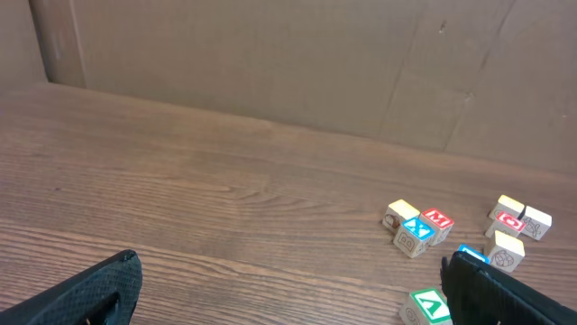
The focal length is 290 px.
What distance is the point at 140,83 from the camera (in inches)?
24.45

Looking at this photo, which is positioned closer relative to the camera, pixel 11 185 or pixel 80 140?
pixel 11 185

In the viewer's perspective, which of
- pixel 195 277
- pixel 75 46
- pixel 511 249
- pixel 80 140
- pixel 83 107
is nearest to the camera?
pixel 195 277

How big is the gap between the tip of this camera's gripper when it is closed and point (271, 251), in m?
0.23

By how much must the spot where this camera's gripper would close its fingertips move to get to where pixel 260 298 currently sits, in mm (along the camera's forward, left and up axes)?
(170, 26, -89)

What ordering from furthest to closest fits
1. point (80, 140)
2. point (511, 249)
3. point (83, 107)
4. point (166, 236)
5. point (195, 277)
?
1. point (83, 107)
2. point (80, 140)
3. point (511, 249)
4. point (166, 236)
5. point (195, 277)

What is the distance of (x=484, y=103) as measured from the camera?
573mm

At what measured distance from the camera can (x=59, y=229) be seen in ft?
0.97

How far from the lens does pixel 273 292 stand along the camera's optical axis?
272mm

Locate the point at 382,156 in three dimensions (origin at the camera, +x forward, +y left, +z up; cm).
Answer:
(55.7, -17.7, 1.3)

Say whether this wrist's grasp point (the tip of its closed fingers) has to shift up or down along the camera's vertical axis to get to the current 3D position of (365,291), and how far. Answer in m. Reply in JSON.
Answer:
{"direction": "down", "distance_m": 0.093}

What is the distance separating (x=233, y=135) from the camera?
0.54 metres

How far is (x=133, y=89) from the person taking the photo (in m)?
0.63

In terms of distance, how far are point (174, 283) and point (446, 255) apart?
0.31 meters

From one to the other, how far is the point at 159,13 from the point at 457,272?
638 mm

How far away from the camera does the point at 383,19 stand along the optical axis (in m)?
0.52

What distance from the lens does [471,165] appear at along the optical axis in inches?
23.02

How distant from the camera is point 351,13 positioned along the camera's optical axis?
518 millimetres

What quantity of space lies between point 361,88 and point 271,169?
10.30 inches

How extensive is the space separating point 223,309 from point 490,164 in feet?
1.99

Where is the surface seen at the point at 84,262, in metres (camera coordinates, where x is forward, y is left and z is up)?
(0.268, 0.190, -0.092)

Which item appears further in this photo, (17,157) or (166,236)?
(17,157)

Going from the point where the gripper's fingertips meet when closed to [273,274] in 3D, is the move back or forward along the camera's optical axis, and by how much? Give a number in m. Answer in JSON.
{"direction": "forward", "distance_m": 0.195}

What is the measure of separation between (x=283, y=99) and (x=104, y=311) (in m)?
0.56

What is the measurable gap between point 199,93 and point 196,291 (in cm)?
45.4

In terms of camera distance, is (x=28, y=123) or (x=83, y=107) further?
(x=83, y=107)

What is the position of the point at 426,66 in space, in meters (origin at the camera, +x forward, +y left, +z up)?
(0.549, -0.258, 0.182)
